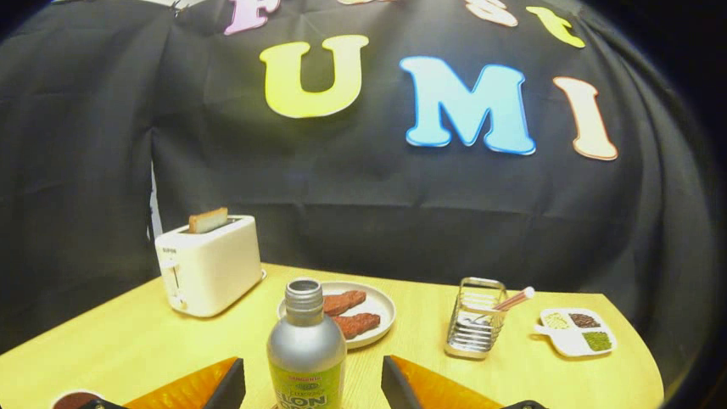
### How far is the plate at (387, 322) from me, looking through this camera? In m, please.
0.391

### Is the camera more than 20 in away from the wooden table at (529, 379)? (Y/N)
N

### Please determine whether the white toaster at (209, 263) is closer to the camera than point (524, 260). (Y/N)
Y

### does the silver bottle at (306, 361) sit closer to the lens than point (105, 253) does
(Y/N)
Y

